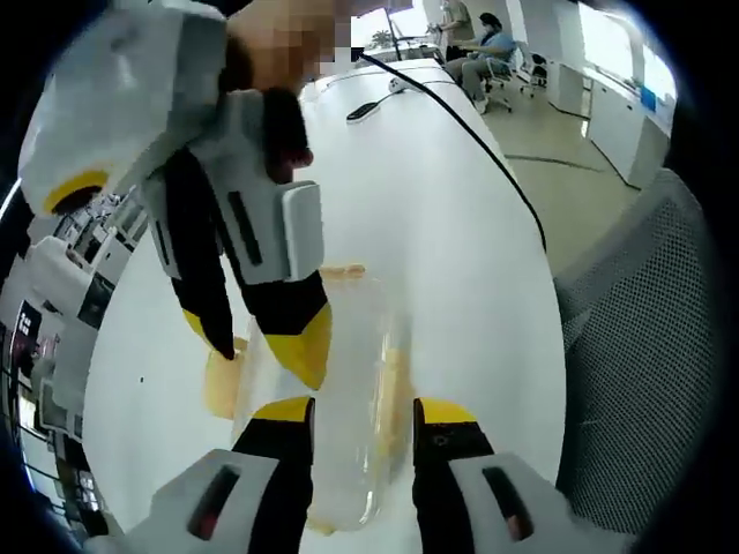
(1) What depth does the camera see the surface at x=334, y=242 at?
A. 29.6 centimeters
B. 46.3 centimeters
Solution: A
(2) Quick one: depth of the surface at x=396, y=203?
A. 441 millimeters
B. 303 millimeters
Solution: B
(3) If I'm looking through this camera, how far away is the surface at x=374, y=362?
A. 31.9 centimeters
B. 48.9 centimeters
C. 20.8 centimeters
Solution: C
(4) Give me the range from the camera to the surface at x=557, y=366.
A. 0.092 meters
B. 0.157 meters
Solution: B
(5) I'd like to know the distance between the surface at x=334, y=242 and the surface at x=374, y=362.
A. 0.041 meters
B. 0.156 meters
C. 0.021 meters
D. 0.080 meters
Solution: B
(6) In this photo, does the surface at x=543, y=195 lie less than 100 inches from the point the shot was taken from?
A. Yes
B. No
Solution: A
